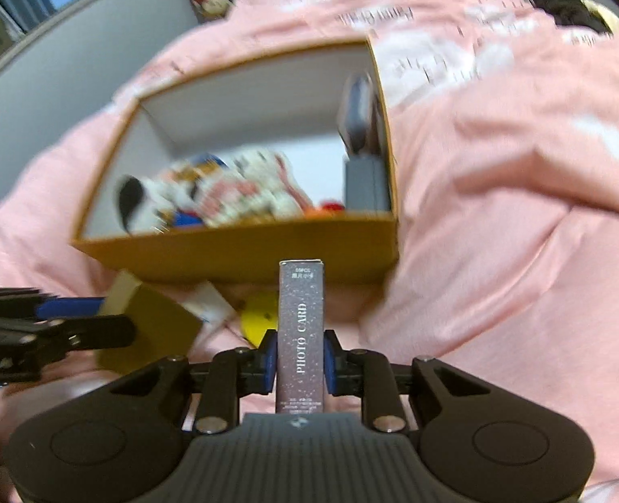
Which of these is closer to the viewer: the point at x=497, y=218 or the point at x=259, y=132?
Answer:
point at x=497, y=218
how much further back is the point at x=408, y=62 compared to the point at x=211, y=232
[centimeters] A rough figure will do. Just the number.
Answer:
15
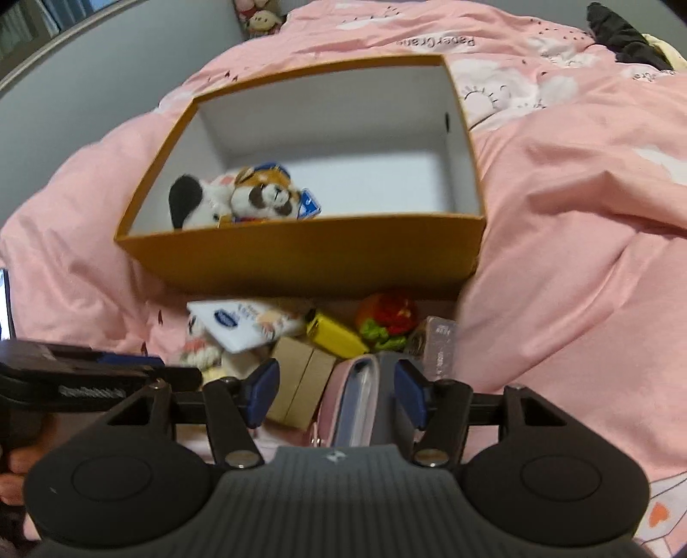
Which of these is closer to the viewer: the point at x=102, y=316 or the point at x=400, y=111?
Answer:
point at x=102, y=316
